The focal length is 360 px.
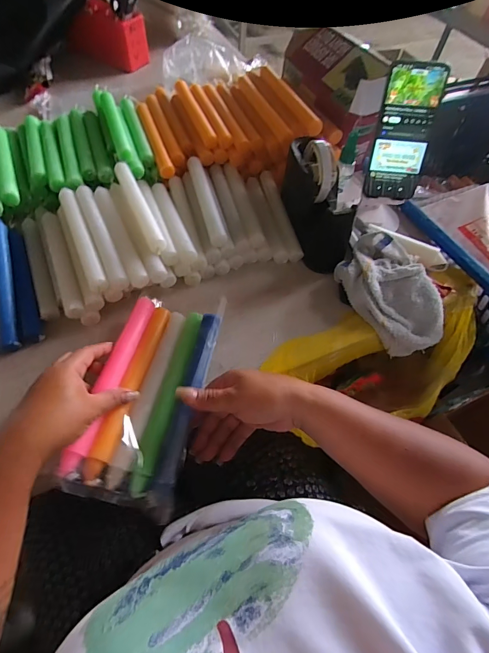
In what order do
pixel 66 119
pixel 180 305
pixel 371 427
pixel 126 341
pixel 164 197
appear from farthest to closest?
pixel 66 119 → pixel 164 197 → pixel 180 305 → pixel 126 341 → pixel 371 427

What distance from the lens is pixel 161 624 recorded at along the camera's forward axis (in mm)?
217

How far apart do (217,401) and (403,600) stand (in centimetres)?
20.0

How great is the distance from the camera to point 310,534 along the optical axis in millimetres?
244

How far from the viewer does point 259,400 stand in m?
0.34

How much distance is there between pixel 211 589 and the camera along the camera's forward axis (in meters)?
0.23

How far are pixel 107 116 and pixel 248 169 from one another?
253mm

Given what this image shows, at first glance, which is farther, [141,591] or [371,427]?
[371,427]

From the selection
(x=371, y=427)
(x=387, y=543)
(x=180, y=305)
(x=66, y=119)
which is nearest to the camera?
(x=387, y=543)

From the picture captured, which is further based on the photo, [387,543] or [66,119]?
[66,119]

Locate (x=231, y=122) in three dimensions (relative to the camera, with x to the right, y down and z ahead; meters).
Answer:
(-0.022, -0.345, 0.607)

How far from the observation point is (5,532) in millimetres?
275

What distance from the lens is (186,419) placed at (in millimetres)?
382

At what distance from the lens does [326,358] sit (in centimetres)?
46.1

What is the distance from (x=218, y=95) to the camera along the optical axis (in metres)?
0.65

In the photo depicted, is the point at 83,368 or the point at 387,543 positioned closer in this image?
the point at 387,543

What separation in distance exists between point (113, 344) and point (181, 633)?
0.28 metres

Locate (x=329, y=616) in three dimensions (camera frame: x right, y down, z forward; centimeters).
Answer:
(4.6, 15.6, 19.4)

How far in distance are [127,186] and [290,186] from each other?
9.64 inches

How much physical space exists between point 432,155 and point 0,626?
1150 millimetres

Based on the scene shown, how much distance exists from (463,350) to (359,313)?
20.1 cm

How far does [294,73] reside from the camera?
68.4cm

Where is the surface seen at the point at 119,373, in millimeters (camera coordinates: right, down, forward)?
(-138, 52, 397)
